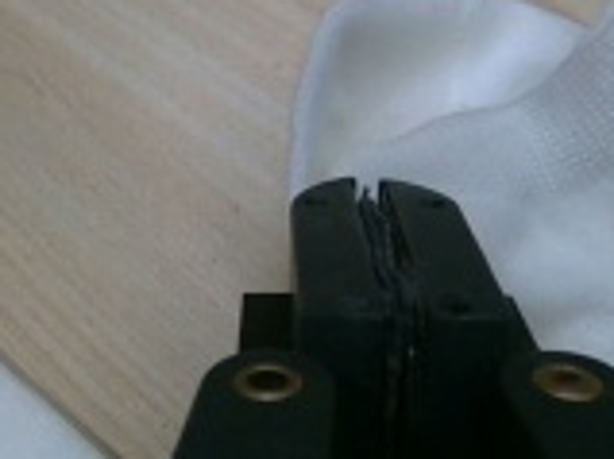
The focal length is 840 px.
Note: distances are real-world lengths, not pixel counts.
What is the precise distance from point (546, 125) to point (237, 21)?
0.070 m

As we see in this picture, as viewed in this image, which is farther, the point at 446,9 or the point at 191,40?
the point at 191,40

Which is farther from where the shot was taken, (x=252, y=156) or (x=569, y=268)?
(x=252, y=156)

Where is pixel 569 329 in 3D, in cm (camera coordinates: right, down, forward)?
(3.2, 1.2, 10.3)

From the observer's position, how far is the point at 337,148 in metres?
0.116

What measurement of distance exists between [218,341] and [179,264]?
0.014 metres

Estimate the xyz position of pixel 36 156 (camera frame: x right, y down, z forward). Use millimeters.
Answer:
(-46, -13, 143)

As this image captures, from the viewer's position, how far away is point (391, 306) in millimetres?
78

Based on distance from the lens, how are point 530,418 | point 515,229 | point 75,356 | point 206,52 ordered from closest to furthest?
point 530,418, point 515,229, point 75,356, point 206,52

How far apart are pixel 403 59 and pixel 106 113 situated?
5.6cm

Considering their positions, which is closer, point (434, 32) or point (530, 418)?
point (530, 418)

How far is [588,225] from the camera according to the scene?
103 mm

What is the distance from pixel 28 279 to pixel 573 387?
0.092m

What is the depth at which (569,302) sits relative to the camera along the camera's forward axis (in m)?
0.103

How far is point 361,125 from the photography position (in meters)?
0.117

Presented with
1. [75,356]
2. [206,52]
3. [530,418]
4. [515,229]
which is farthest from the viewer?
[206,52]

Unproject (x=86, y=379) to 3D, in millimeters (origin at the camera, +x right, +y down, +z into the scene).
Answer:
(-33, 23, 127)

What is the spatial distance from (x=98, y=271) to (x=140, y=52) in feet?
0.142

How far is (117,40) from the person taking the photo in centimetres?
15.3

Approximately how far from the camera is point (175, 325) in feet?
0.429

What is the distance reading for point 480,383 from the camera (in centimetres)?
7.4

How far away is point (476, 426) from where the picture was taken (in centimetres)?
7.5
